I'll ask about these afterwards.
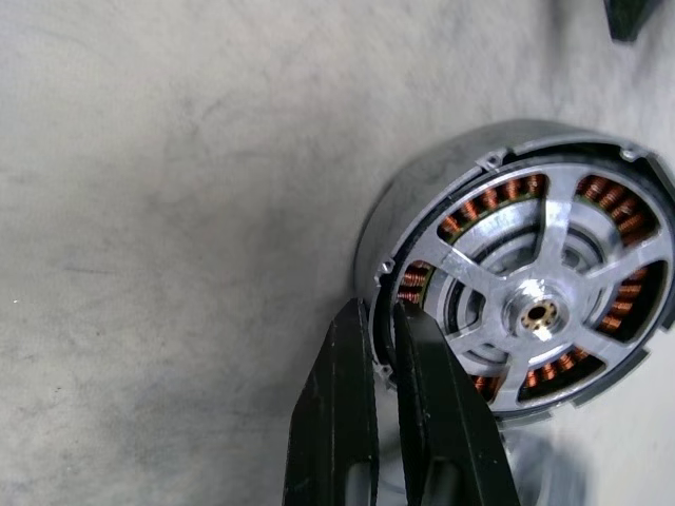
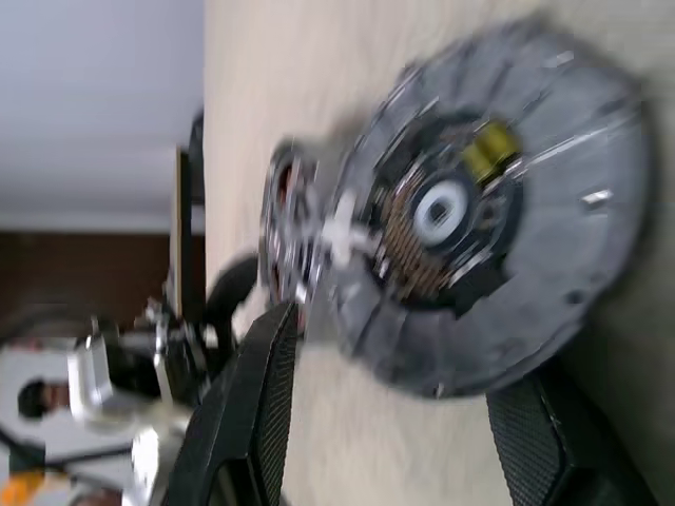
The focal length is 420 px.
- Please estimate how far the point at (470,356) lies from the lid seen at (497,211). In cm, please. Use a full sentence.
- The estimated distance from the lid seen at (497,211) to the point at (470,356) is 2.9 cm.
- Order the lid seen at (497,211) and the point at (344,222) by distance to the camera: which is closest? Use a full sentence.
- Looking at the lid seen at (497,211) and the point at (344,222), what sits nearer the lens is the lid seen at (497,211).
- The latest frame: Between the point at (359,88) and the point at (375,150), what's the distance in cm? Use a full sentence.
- The Euclidean distance from the point at (359,88) to the point at (375,150) measures 6.5 cm.
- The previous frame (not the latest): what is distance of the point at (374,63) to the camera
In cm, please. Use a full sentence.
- The range from the camera to the point at (374,63) is 10.3 cm.
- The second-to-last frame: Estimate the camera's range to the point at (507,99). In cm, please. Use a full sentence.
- Measured from the camera, the point at (507,99) is 12.5 cm away.
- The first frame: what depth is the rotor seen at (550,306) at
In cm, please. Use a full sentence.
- The rotor seen at (550,306) lies at roughly 10.3 cm from the camera.
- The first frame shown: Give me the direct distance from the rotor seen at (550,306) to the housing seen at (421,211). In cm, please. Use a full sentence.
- The Euclidean distance from the rotor seen at (550,306) to the housing seen at (421,211) measures 4.3 cm.
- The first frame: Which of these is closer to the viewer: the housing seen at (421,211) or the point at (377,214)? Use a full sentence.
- Checking the housing seen at (421,211) against the point at (377,214), the one with less depth is the housing seen at (421,211).
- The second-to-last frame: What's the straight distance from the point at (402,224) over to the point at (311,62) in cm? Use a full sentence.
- The Euclidean distance from the point at (402,224) to the point at (311,62) measures 4.3 cm.
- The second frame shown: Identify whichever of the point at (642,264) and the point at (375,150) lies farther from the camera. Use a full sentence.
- For the point at (642,264) versus the point at (375,150), the deeper object is the point at (375,150).
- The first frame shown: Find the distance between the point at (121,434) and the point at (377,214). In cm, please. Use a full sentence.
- From the point at (121,434) to the point at (377,214) it is 8.5 cm.
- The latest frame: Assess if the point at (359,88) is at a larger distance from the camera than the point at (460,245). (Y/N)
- Y
